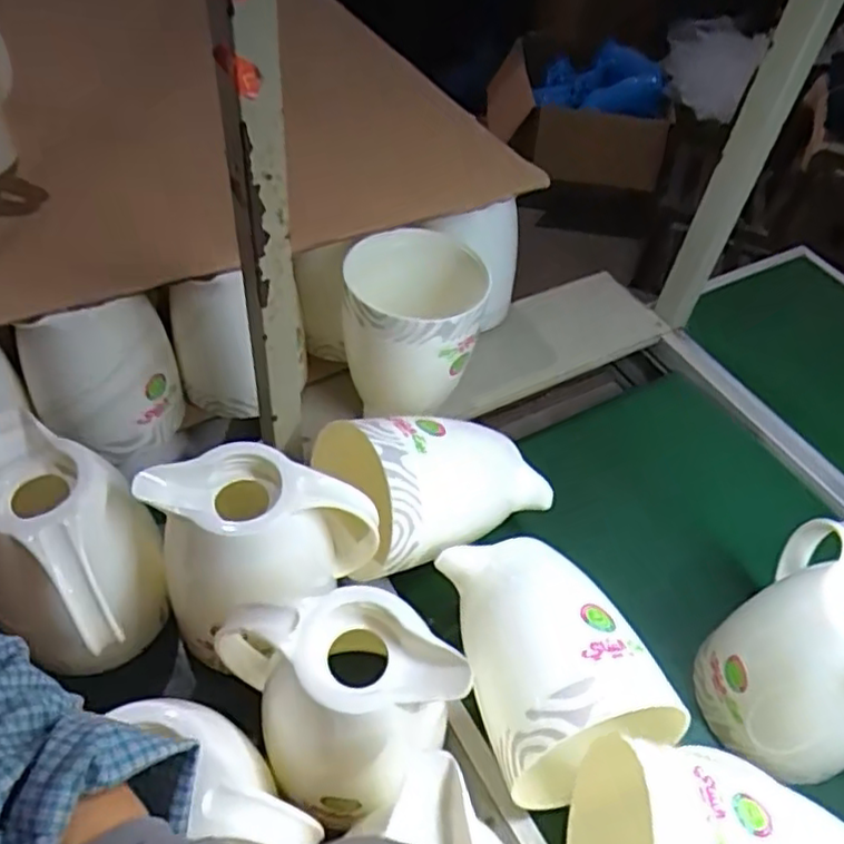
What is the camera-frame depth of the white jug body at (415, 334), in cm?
76.9
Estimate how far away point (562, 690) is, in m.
0.538
